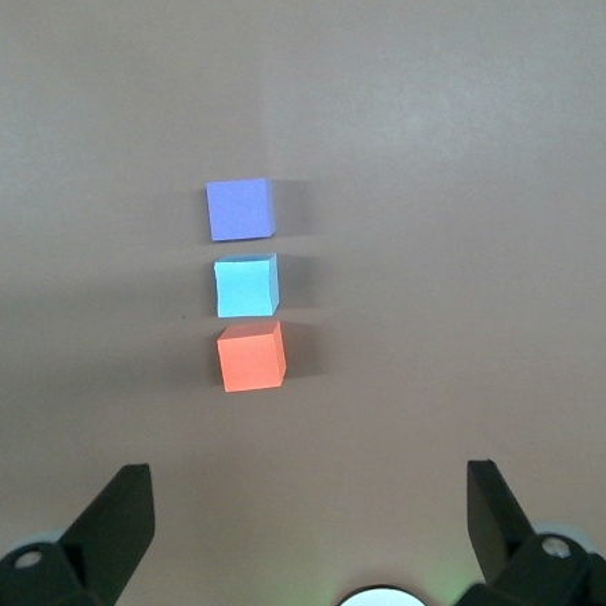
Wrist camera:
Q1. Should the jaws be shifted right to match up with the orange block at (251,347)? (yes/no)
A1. no

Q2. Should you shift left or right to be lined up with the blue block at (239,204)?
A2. The blue block at (239,204) lies to the gripper's left.

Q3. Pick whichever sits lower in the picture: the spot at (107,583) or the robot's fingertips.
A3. The spot at (107,583) is lower in the picture.

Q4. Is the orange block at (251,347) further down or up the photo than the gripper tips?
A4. In the photo, the orange block at (251,347) appears further up.

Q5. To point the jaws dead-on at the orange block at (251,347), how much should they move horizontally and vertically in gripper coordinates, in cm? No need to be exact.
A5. Aligning the claw with the orange block at (251,347) in the gripper frame takes 9cm left and 6cm down.

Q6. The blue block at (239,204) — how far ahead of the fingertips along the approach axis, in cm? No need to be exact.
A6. The axial distance from the jaws to the blue block at (239,204) is 40cm.

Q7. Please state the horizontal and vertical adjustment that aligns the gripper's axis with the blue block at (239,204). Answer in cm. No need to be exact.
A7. The in-plane displacement from the gripper axis to the blue block at (239,204) amounts to 9cm left and 9cm up.

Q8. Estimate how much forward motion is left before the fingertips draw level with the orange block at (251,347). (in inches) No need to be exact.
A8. Projected onto the approach axis, the distance from the fingertips to the orange block at (251,347) comes to 16in.

